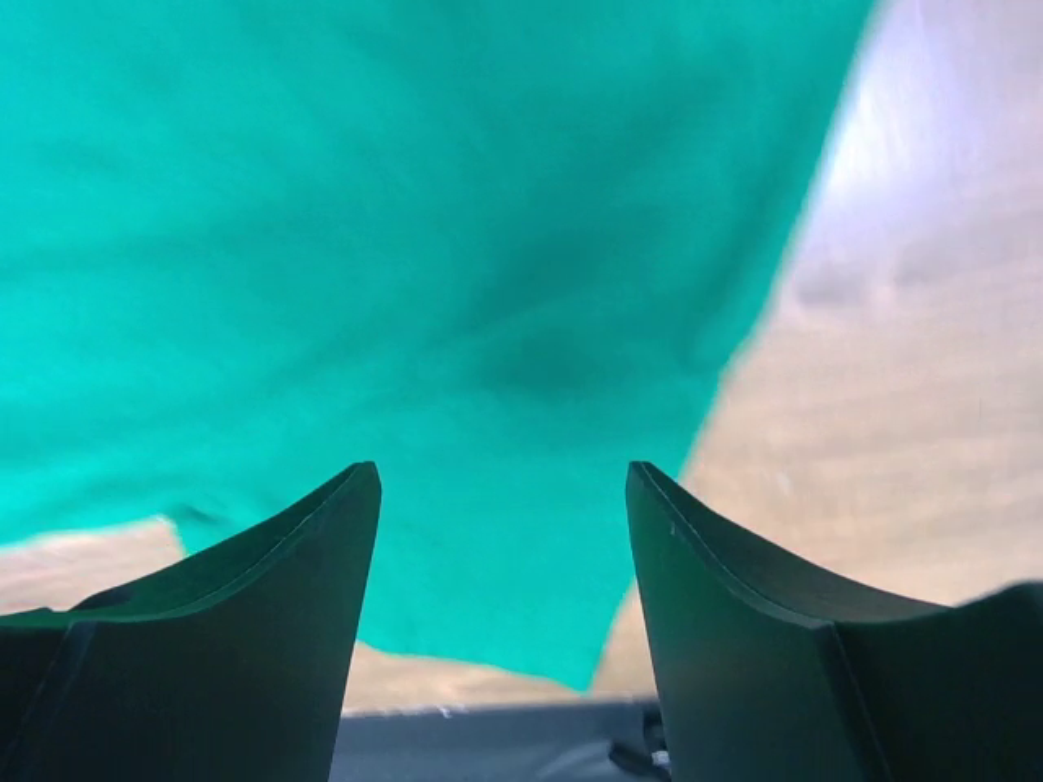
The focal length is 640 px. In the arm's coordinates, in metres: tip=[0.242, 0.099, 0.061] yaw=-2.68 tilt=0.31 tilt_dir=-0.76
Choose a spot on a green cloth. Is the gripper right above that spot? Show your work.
Green cloth: at (458, 243)
Going straight down, the gripper lands at: (523, 367)
Error right in the picture ≈ -0.017 m
Error up in the picture ≈ 0.038 m
Picture right, in the arm's axes = (cos(yaw), sin(yaw)) = (cos(-2.68), sin(-2.68)) = (-0.895, -0.445)
Picture up, in the arm's axes = (-sin(yaw), cos(yaw)) = (0.445, -0.895)
Move = error right * picture right + error up * picture up = -0.017 * (-0.895, -0.445) + 0.038 * (0.445, -0.895) = (0.032, -0.026) m
Goal = tip + move = (0.242, 0.099) + (0.032, -0.026) = (0.274, 0.073) m
Length of the move = sqrt(0.032^2 + (-0.026)^2) = 0.041 m
Lined up (within 0.02 m)? 0.041 >= 0.02, so no
